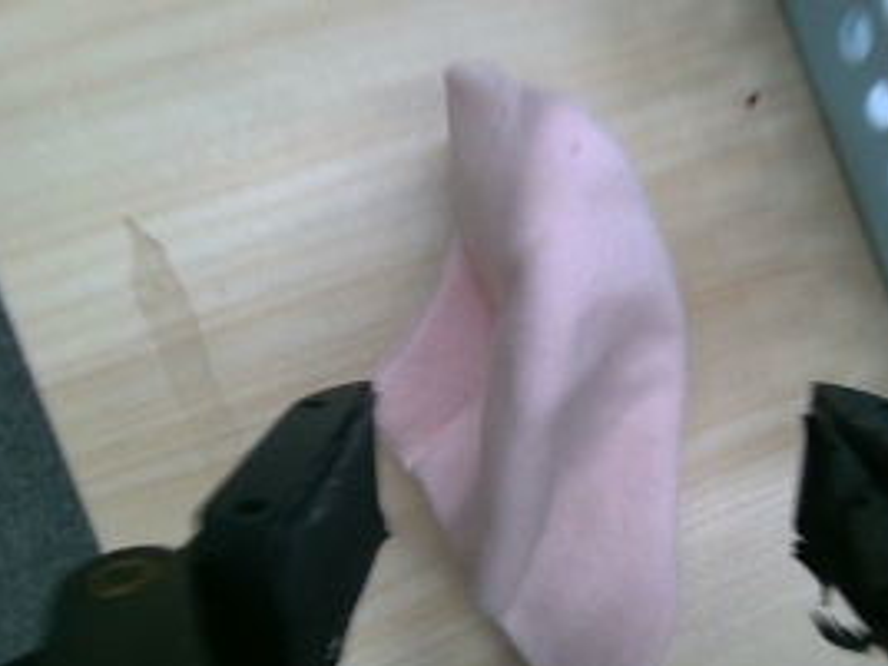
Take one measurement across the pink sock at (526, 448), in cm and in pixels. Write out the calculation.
Real span ≈ 12.0 cm
Edges: (518, 647), (542, 94)
Span in pixels = √((542 - 518)² + (647 - 94)²) = 554 px
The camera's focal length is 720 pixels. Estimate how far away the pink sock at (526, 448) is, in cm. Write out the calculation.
Distance = focal length · real span / span in pixels = 720 · 12.0 / 554 = 15.6 cm
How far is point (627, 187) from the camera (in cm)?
15.2
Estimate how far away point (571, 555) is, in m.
0.165
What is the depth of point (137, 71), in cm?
15.5
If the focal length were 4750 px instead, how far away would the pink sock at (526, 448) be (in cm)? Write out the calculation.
Distance = focal length · real span / span in pixels = 4750 · 12.0 / 554 = 102.9 cm
